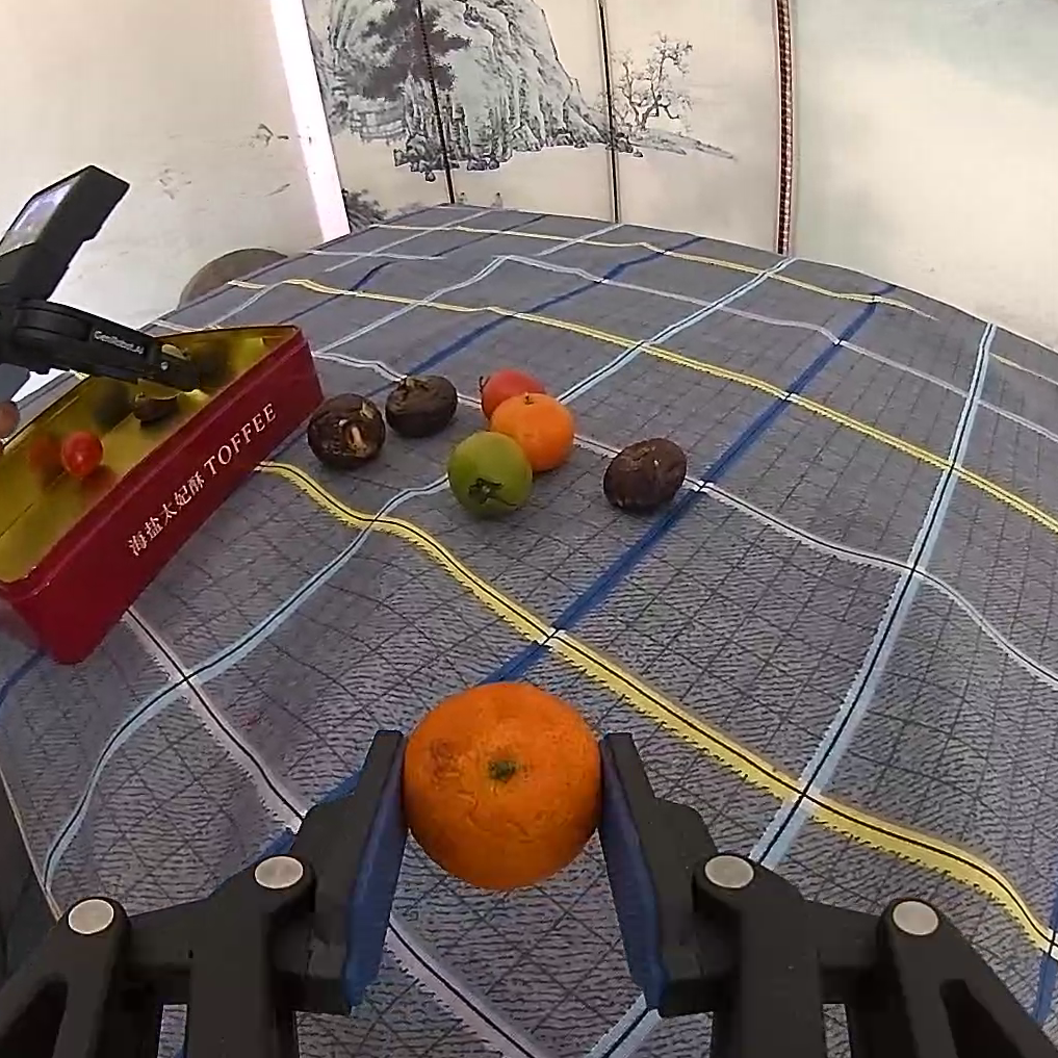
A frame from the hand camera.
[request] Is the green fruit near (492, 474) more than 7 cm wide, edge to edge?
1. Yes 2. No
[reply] 2
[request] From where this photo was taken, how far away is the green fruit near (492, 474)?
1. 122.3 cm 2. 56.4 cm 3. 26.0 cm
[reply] 3
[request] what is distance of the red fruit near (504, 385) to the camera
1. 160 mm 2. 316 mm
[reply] 2
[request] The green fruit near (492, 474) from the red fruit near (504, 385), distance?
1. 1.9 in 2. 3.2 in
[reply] 2
